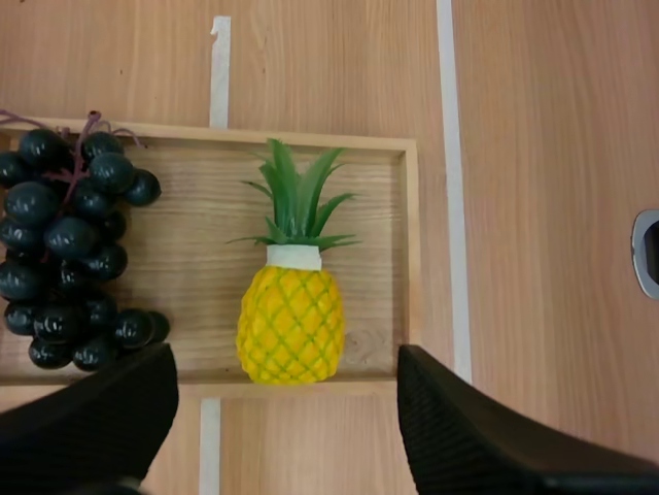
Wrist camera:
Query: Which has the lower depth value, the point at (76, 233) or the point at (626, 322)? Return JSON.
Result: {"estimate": "point at (76, 233)"}
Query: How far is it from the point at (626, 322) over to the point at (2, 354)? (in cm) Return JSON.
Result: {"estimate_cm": 52.1}
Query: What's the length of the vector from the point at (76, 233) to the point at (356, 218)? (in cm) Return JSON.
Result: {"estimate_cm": 21.1}
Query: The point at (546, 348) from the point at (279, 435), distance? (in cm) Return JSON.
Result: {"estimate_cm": 24.1}
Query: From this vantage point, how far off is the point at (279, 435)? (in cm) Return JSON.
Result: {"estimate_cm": 30.2}
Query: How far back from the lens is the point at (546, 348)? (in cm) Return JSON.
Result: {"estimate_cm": 35.1}
